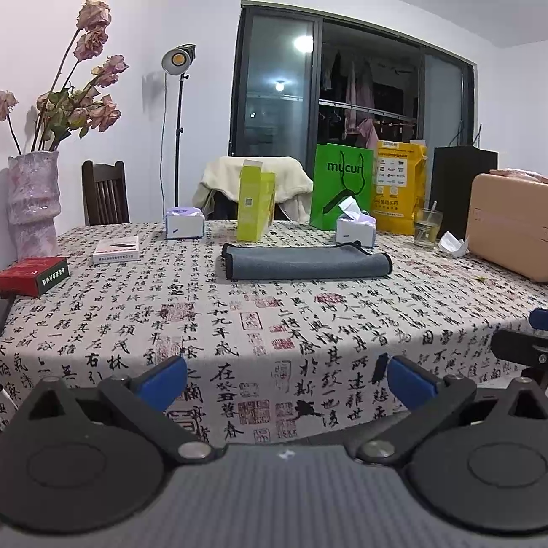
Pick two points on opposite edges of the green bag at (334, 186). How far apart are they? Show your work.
Real size ≈ 18.7 cm
Endpoints: (313, 185), (371, 190)
Size in the image = √((371 − 313)² + (190 − 185)²) = 58 px
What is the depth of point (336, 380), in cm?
34.5
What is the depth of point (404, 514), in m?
0.040
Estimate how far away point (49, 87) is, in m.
0.567
